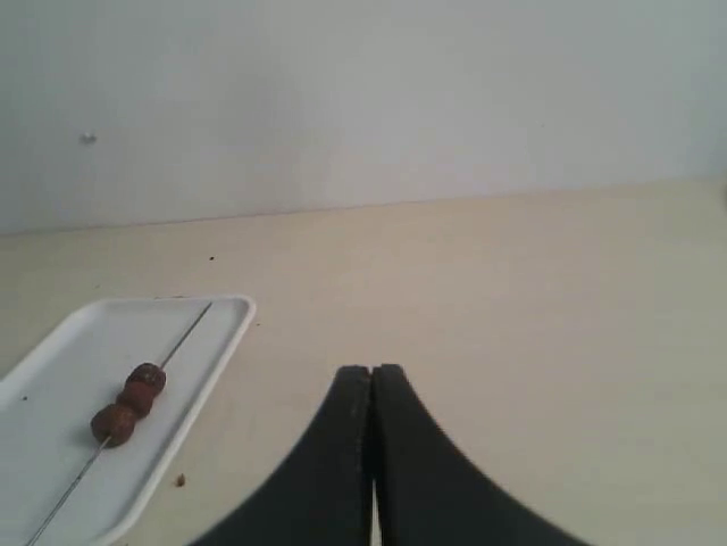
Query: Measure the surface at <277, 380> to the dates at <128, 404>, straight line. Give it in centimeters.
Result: My estimate is 10.6 cm.
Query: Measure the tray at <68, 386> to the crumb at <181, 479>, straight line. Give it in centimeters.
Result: My estimate is 15.9 cm.
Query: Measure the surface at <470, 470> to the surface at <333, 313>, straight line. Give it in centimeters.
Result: My estimate is 42.3 cm.
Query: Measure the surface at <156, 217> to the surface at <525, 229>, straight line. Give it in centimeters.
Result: My estimate is 47.0 cm.
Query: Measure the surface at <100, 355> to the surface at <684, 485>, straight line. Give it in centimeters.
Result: My estimate is 44.0 cm.
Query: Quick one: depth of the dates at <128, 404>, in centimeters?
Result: It's 40.4 cm away.
